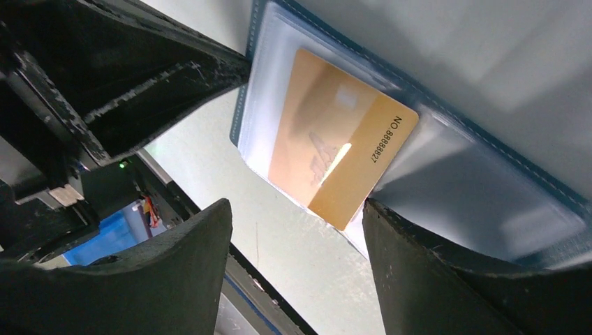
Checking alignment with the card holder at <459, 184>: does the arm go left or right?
For the card holder at <459, 184>, it's right.
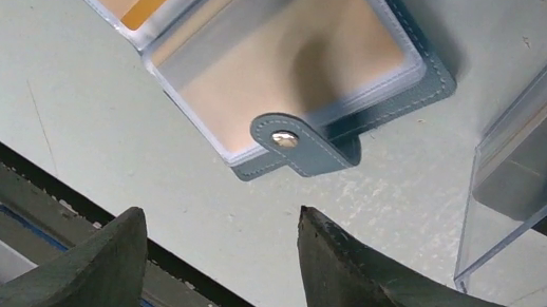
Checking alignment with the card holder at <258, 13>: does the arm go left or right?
For the card holder at <258, 13>, it's right.
